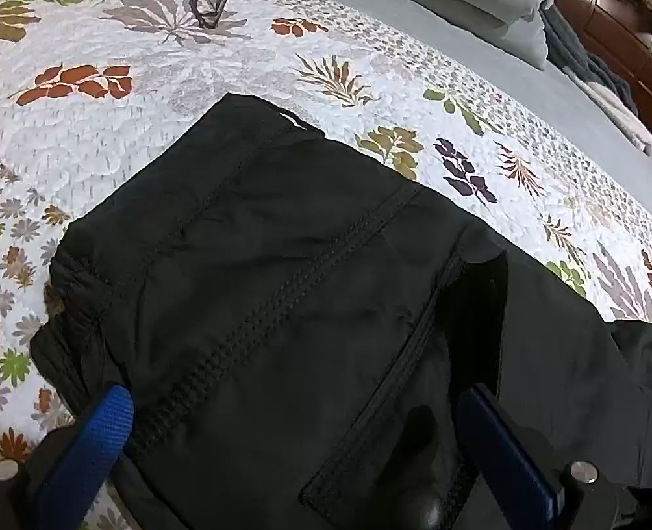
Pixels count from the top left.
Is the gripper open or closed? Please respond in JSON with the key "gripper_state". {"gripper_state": "open"}
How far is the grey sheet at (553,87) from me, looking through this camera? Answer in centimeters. Approx. 87.5 cm.
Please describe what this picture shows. The picture shows a black fabric item, apparently a garment, lying on a white leaf-patterned bedcover, with two blue-padded gripper fingers at the lower edge.
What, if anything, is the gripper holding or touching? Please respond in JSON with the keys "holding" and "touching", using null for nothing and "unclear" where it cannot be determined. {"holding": null, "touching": "unclear"}
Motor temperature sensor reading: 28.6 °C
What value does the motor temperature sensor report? 28.6 °C
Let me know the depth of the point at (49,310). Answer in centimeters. Approx. 12.3 cm.
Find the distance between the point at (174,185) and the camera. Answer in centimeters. Approx. 13.8 cm.
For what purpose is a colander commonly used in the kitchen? A colander is commonly used to drain water from foods such as pasta or washed vegetables.
